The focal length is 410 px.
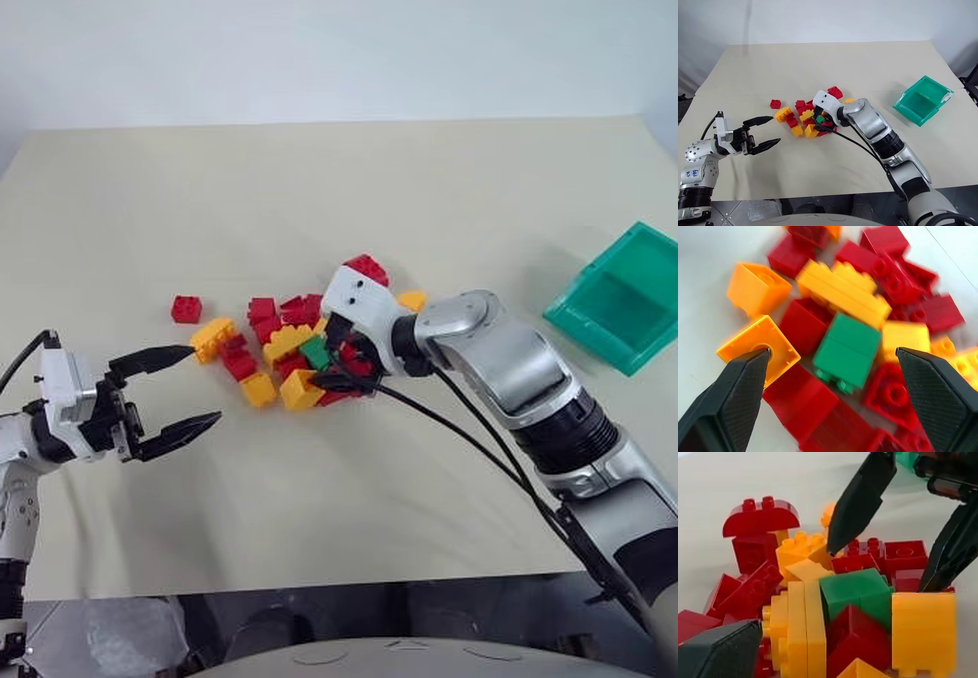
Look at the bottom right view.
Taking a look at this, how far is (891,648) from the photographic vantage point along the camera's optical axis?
7.90 inches

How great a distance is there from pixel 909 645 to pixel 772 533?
0.533 ft

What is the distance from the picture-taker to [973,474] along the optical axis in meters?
0.223

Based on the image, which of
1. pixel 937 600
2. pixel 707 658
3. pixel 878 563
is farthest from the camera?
pixel 878 563

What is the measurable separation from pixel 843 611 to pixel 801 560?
0.240 ft

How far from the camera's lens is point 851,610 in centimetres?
20.6

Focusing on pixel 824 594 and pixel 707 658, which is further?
pixel 824 594

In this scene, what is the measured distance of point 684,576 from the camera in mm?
332

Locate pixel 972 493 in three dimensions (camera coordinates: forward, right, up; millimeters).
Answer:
(221, 80, 39)

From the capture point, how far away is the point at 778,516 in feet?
1.017

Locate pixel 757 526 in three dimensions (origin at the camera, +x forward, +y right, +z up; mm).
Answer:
(314, -52, 28)

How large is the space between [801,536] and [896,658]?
0.133 metres

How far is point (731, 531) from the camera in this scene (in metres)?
0.316

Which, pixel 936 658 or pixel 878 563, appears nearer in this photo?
pixel 936 658

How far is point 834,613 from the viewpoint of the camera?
212mm

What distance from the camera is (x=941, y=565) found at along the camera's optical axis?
0.208m

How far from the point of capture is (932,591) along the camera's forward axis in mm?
214

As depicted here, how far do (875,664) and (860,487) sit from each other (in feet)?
0.385

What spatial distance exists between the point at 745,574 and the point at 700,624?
95 millimetres

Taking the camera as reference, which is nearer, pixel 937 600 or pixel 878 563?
pixel 937 600

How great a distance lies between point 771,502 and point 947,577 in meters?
0.152

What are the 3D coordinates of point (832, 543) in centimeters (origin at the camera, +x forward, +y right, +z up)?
(26.4, 0.4, 1.3)

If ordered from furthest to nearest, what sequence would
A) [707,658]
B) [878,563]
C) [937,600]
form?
1. [878,563]
2. [937,600]
3. [707,658]
